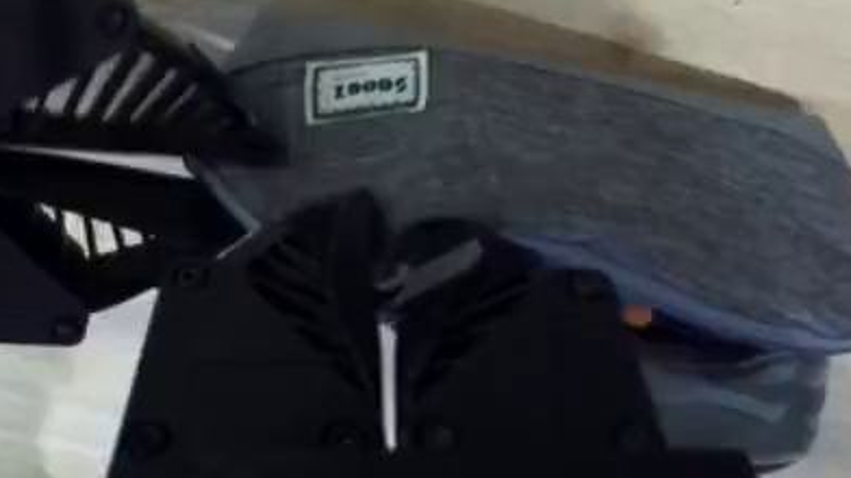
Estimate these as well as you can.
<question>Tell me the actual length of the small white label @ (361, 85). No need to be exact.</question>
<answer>4 cm</answer>
